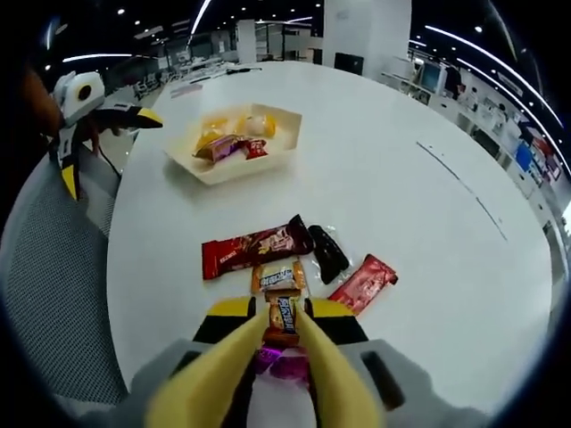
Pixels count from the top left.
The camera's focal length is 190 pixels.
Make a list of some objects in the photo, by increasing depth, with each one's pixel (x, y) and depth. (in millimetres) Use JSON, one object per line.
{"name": "purple wrapped candy", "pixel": [288, 364], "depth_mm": 95}
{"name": "orange wrapped candy", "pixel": [281, 330], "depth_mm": 112}
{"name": "dark red snack bar", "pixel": [373, 275], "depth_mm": 135}
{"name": "orange wrapped candy", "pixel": [281, 275], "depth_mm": 141}
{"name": "dark red snack bar", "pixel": [219, 258], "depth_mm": 150}
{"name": "purple wrapped candy", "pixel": [215, 151], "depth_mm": 228}
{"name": "beige paper tray", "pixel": [280, 148], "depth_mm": 257}
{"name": "yellow wrapped snack", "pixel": [212, 130], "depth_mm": 269}
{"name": "yellow wrapped snack", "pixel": [264, 126], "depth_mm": 270}
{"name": "black computer monitor", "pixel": [351, 63], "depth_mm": 1822}

